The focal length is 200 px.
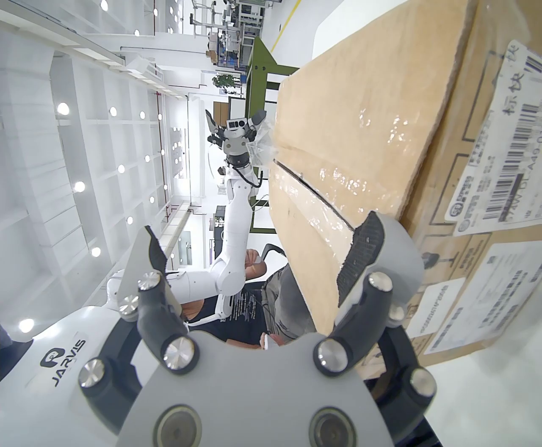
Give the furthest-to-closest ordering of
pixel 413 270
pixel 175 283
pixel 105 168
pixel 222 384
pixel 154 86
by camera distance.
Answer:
1. pixel 154 86
2. pixel 105 168
3. pixel 175 283
4. pixel 413 270
5. pixel 222 384

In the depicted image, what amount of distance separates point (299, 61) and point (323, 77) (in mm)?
2993

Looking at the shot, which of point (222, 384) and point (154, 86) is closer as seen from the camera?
point (222, 384)

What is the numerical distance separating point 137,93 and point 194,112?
1566 millimetres

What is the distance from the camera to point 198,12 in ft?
15.315

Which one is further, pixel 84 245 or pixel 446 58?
pixel 84 245

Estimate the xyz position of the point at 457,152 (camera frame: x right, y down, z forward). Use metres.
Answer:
(0.074, -0.023, 0.070)

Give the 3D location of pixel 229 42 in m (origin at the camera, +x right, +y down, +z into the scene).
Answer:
(-0.769, -4.030, 4.547)

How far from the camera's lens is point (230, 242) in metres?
0.640

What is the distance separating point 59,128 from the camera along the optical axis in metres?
3.643

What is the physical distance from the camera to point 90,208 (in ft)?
14.036

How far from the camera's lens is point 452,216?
0.084 meters

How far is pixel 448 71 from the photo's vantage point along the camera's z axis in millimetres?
63

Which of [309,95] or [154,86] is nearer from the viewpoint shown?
[309,95]

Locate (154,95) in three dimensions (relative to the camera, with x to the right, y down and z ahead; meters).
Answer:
(-3.374, -3.703, 6.135)

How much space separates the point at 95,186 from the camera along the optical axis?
167.82 inches

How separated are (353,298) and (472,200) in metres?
0.071

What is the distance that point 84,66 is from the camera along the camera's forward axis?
375.1cm

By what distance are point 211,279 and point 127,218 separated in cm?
571.5

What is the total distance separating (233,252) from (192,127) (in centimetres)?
659.8

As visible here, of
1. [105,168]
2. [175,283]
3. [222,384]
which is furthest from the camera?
[105,168]

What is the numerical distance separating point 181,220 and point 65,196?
9.624 feet

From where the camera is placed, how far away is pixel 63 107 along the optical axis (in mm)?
3572
